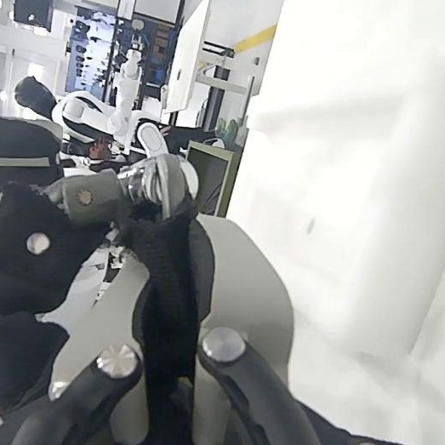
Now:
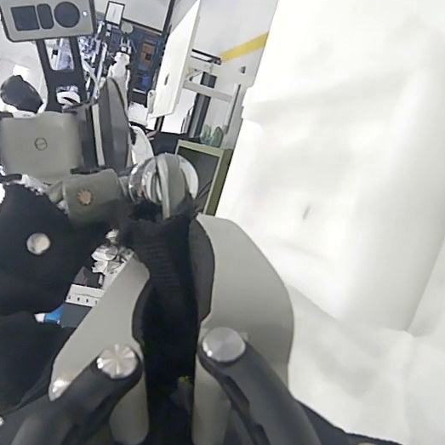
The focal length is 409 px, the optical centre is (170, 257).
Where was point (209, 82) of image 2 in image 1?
[222, 75]
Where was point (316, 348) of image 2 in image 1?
[323, 363]
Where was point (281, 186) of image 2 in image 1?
[287, 197]
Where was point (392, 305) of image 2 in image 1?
[393, 329]
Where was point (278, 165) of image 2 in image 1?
[284, 175]
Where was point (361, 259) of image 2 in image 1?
[360, 284]
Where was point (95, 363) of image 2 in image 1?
on the gripper
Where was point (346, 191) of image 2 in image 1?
[350, 208]
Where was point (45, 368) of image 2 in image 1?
on the gripper
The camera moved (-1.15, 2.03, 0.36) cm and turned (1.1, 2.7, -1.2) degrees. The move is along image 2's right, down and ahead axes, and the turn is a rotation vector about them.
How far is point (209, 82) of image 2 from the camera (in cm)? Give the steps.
Match in image 1: (222, 75)
Lens distortion: small
Corrected for the turn = (222, 75) rotated by (-1.1, -2.7, 1.2) degrees = (206, 86)
Parallax in y = 86 - 82 = 4 px, too small to triangulate
Depth ≈ 322.0 cm
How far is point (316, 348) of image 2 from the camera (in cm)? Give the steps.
Match in image 1: (323, 363)
Lens distortion: small
Corrected for the turn = (323, 363) rotated by (-1.1, -2.7, 1.2) degrees = (300, 373)
Parallax in y = 373 - 348 = 25 px
Pixels from centre = 373 - 257 = 116 px
Depth = (focal length · move down - pixels from centre · move ahead) / parallax = (409 · 2.03 - 116 · 0.36) / 25 = (830.27 - 41.76) / 25 = 788.51 / 25 = 31.5 cm
